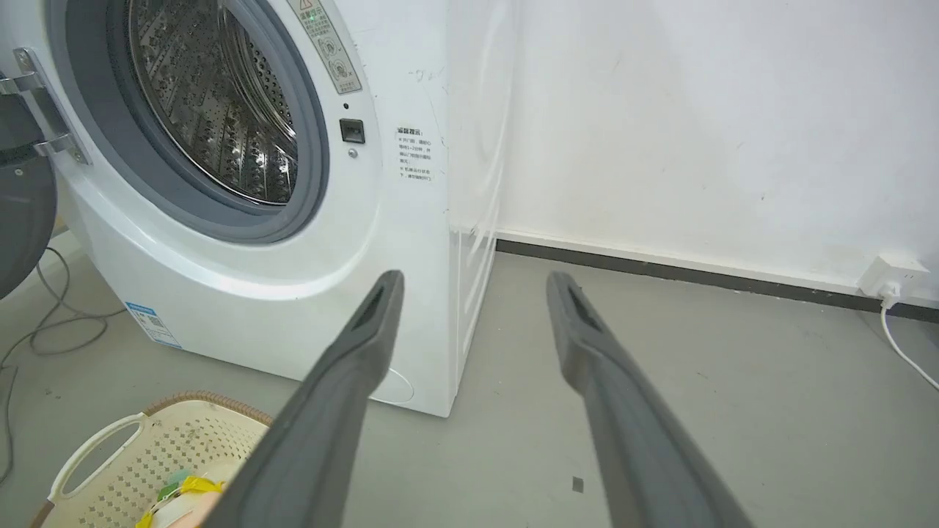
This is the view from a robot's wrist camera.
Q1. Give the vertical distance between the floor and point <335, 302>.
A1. 26.1 cm

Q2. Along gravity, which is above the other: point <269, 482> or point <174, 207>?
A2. Point <269, 482>

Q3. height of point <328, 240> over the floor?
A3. 34.6 cm

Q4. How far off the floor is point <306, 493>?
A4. 53.7 cm

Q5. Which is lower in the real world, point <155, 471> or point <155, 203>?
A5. Point <155, 471>

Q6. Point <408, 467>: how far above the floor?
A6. 0.0 cm

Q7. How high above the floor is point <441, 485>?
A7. 0.0 cm

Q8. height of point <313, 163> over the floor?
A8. 44.6 cm

